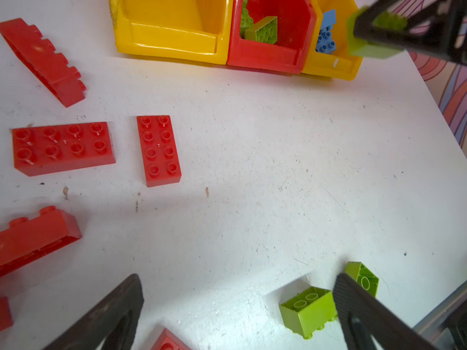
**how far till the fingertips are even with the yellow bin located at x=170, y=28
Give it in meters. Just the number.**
0.192

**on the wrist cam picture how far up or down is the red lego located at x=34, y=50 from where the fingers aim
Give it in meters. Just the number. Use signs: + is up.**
0.099

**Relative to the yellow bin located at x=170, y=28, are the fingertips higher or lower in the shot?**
lower

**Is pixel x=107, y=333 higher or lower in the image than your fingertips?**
lower

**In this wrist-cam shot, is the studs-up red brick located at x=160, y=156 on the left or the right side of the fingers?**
left

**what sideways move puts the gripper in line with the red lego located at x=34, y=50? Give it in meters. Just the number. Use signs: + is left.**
0.168

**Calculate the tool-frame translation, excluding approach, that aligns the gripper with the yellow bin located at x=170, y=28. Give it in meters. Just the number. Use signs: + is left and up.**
[0.069, 0.122]

